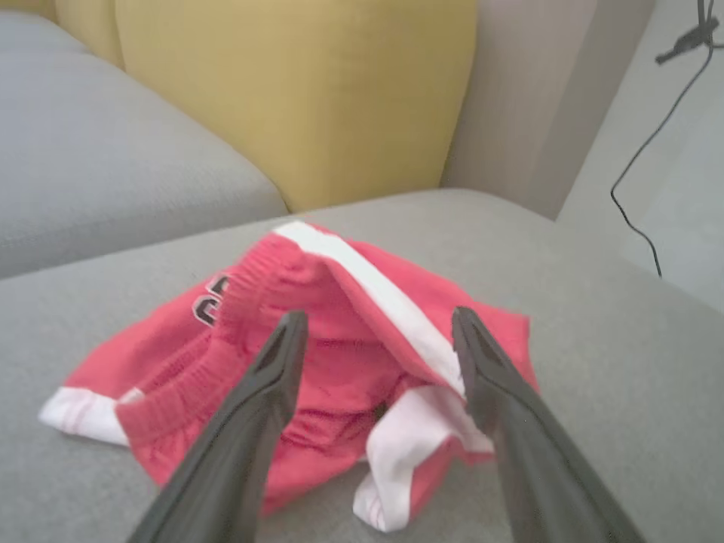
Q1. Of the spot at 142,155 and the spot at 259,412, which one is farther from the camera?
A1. the spot at 142,155

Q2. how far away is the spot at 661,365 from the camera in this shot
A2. ~0.29 meters

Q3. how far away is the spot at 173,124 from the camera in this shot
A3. ~0.68 meters

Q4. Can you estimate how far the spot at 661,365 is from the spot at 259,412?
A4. ~0.35 meters

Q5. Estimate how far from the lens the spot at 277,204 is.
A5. ~0.61 meters

